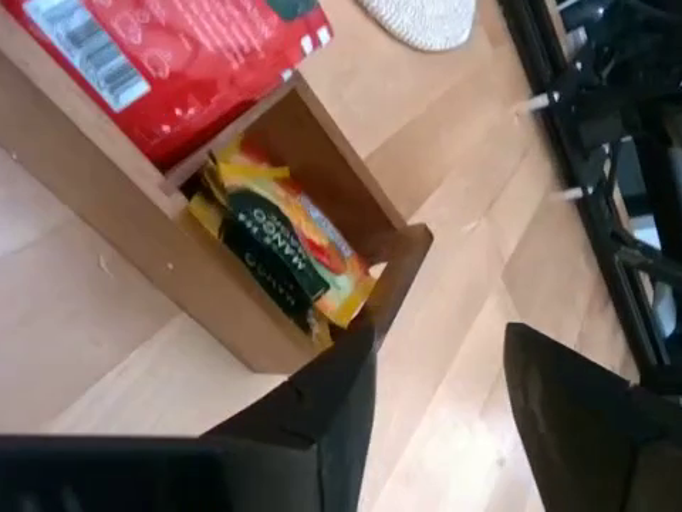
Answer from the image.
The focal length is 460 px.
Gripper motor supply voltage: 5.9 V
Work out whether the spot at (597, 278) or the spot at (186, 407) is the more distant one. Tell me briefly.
That's the spot at (597, 278).
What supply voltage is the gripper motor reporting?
5.9 V
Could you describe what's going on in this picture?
A dark two-fingered gripper is reaching over a light wooden surface towards a wooden box with compartments. One compartment holds a few small packets, and a shiny red package sits in the part next to it. A black frame and a pale woven round item are visible near the top and right.
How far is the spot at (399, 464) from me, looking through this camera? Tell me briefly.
About 25.0 centimeters from the camera.
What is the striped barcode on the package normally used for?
It is scanned to identify the product, for example at a shop checkout.
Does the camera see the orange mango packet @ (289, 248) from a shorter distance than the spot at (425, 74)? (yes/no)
Yes
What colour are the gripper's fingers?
Black
